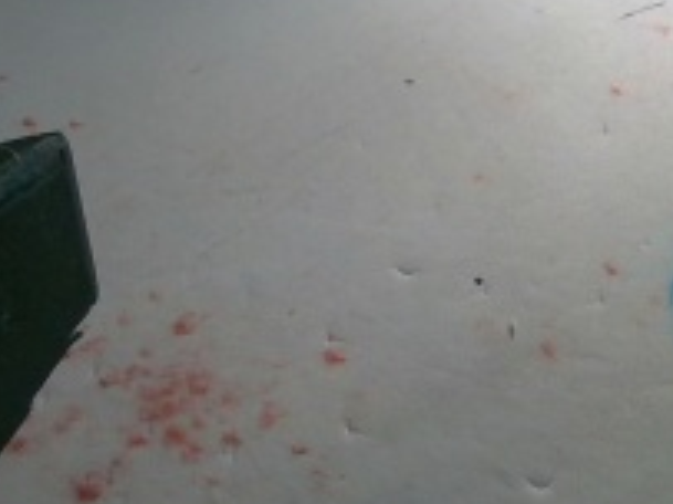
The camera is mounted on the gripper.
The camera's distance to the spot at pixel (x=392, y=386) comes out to 0.15 meters.
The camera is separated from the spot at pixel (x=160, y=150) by 0.20 meters.
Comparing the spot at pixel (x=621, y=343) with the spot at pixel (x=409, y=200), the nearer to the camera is the spot at pixel (x=621, y=343).
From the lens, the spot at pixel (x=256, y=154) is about 0.19 meters away.
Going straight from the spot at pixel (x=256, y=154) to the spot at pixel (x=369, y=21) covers 0.07 meters.
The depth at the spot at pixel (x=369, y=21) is 0.24 meters.
